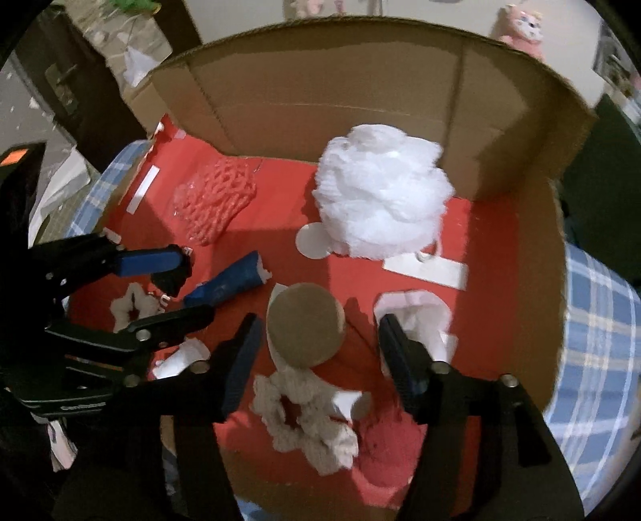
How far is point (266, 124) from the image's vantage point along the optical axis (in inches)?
7.80

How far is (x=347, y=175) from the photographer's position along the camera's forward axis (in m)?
0.13

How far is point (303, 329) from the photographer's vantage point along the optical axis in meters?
0.16

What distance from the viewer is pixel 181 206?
179 mm

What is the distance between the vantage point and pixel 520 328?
104mm

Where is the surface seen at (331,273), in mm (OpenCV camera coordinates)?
(10, 13, 181)

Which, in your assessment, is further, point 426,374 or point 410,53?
point 410,53

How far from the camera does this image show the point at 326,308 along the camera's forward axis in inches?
6.22

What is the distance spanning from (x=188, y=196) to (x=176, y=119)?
13.0 centimetres

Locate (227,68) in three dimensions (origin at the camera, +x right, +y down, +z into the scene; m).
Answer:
(-0.073, -0.150, 0.146)

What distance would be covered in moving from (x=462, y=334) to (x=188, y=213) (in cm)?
22.5

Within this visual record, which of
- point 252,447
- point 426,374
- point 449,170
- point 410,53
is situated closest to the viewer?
point 426,374

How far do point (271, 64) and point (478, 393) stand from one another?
8.62 inches

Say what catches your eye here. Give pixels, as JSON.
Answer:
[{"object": "beige knitted ring", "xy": [304, 421]}]

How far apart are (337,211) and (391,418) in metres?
0.12

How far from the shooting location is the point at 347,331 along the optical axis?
0.16 m

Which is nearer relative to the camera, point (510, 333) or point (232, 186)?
point (510, 333)

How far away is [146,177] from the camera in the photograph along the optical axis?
21.4 centimetres
